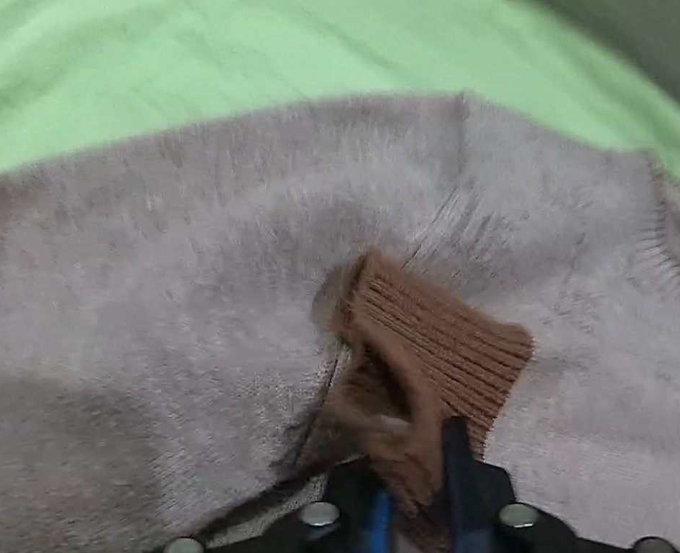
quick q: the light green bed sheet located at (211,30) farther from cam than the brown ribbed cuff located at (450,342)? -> yes
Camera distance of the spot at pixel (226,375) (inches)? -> 4.6in
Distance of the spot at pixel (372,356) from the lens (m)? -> 0.120m
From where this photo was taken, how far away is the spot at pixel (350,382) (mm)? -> 118mm
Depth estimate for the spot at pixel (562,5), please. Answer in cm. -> 19.4cm
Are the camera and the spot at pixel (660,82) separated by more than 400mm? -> no
